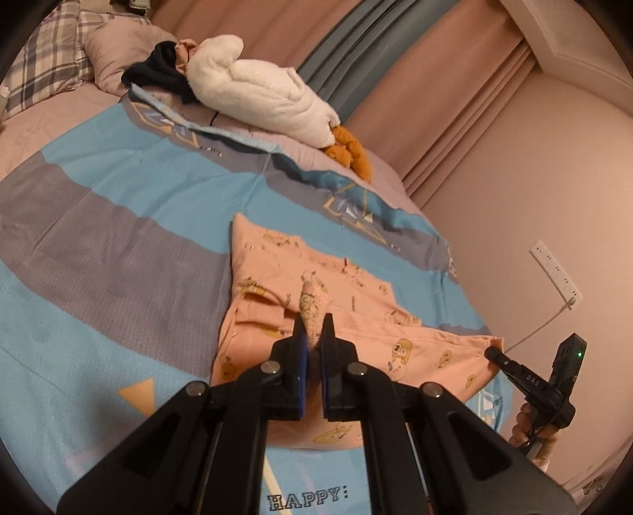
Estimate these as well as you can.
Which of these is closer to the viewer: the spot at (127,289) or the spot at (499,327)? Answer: The spot at (127,289).
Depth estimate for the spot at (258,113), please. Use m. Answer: The camera is 0.528 m from the spot at (258,113).
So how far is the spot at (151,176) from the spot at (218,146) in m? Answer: Around 0.255 m, point to point.
